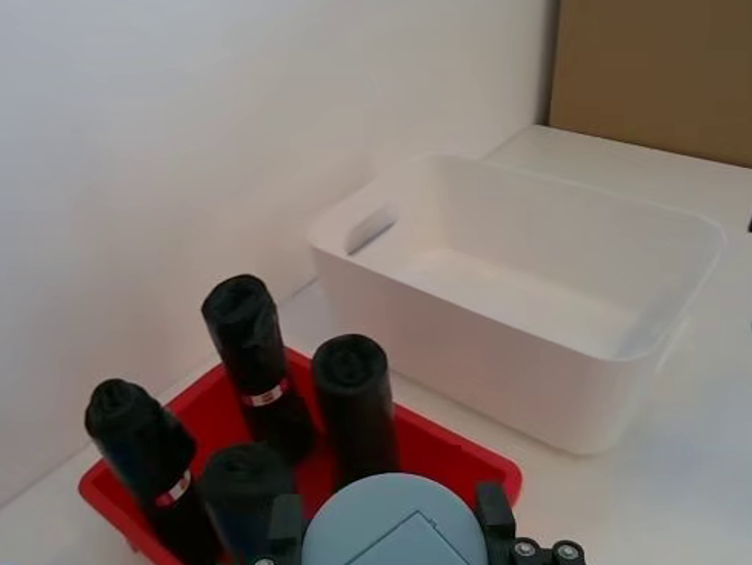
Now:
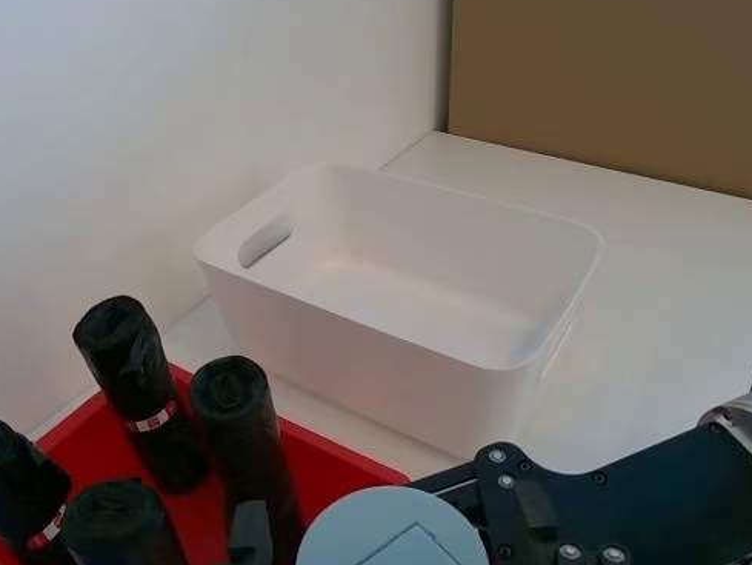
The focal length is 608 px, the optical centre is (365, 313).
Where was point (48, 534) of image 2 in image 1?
[174, 495]
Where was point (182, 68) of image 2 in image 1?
[298, 60]
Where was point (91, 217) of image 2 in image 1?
[211, 203]
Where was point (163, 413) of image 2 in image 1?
[277, 389]
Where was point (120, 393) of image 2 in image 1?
[241, 366]
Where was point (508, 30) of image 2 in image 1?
[619, 17]
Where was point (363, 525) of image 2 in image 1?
moved
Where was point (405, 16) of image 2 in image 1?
[511, 5]
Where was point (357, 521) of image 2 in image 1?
moved
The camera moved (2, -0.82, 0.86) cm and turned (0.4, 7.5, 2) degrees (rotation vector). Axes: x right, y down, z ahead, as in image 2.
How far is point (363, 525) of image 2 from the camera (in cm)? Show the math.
Same point in image 1: it moved, so can't triangulate
Depth by eye ≈ 15.4 cm
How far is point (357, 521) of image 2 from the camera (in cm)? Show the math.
Same point in image 1: it moved, so can't triangulate
Depth by eye ≈ 15.5 cm
